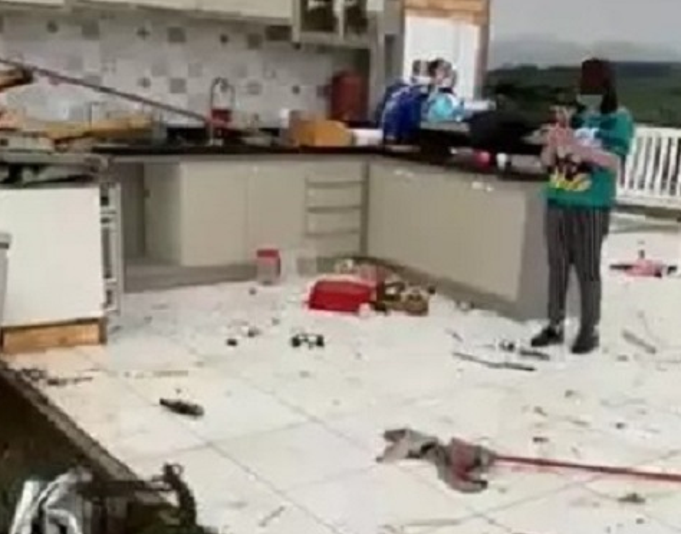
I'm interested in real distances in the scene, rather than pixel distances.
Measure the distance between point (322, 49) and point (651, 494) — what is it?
4082 mm

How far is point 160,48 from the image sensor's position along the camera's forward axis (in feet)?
18.3

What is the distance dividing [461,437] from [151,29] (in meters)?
3.39

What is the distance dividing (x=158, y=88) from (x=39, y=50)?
0.74m

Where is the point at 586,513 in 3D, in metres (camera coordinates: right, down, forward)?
(0.70, 0.70, 2.72)

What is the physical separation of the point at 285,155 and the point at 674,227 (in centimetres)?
373

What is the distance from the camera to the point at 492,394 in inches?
145

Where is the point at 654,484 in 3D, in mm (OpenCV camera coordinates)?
(967, 667, 2913)

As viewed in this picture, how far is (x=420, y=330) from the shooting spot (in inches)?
178

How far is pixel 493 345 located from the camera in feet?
14.1

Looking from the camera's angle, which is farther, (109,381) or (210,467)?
(109,381)

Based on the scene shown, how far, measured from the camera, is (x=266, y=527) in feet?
8.48

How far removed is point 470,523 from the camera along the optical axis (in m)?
2.64

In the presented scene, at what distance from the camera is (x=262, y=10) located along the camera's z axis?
5.53 meters

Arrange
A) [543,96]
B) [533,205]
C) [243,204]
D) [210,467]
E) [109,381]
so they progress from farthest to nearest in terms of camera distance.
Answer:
1. [543,96]
2. [243,204]
3. [533,205]
4. [109,381]
5. [210,467]

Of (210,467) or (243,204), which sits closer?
(210,467)

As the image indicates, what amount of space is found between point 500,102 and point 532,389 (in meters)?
3.64

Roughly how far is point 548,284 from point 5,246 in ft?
8.16

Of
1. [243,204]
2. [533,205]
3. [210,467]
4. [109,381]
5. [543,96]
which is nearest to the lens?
[210,467]

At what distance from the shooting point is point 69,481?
2382mm

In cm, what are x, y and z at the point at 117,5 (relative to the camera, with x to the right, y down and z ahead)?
(-121, -142, 504)

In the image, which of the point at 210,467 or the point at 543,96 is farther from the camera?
the point at 543,96

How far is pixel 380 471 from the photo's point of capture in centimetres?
296
